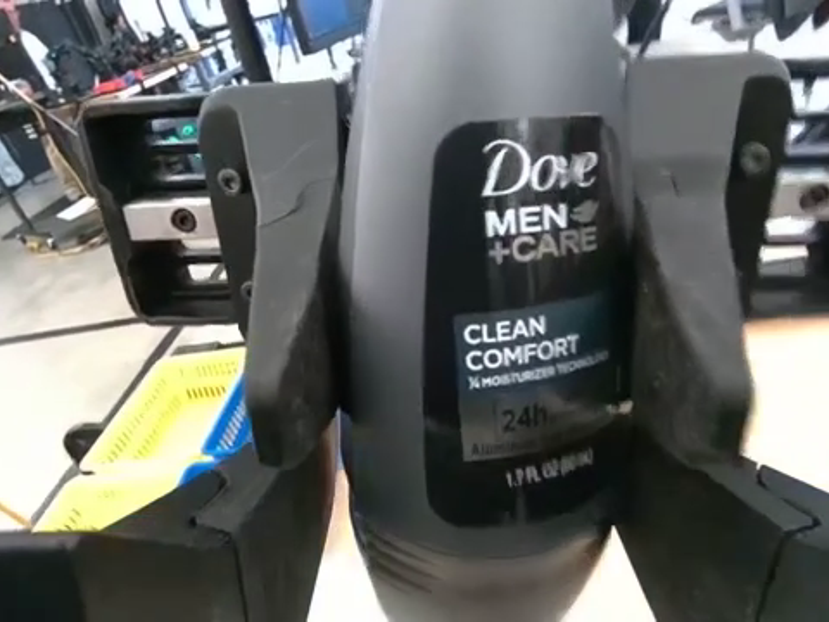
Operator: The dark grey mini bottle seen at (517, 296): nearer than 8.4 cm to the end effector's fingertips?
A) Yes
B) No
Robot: A
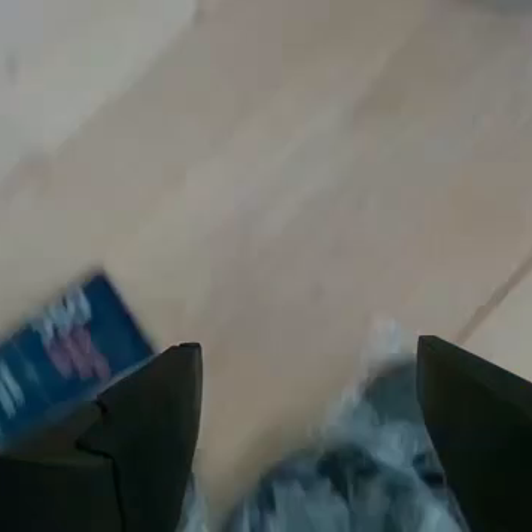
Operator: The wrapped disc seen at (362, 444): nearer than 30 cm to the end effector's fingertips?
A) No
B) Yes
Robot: B
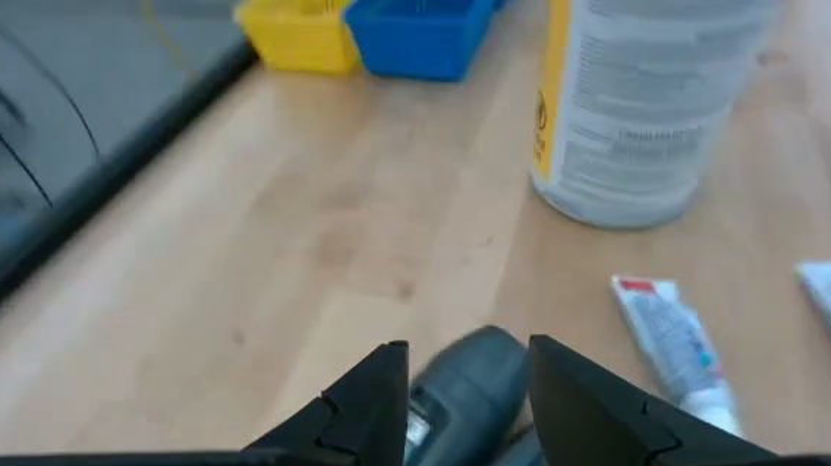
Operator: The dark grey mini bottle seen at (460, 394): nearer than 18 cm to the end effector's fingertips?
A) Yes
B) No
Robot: A
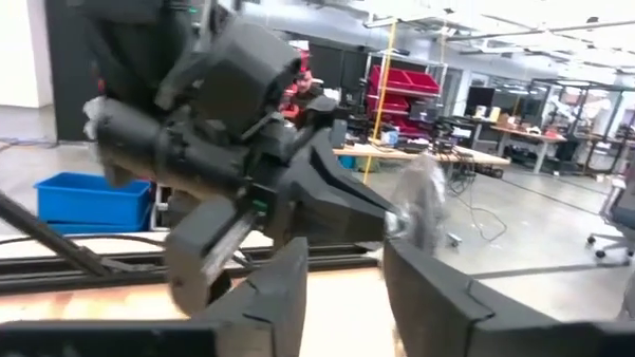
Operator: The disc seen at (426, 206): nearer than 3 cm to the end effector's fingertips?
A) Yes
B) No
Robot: B
